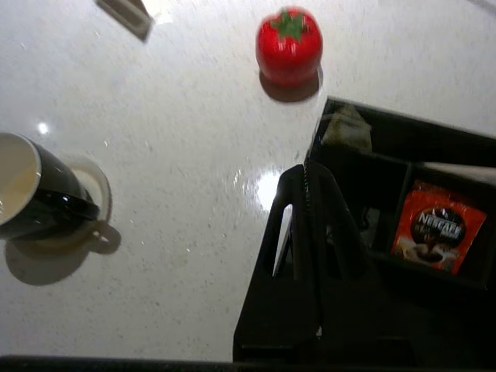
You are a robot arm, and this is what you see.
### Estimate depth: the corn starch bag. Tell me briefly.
I don't see the corn starch bag anywhere in the frame.

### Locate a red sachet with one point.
436,227

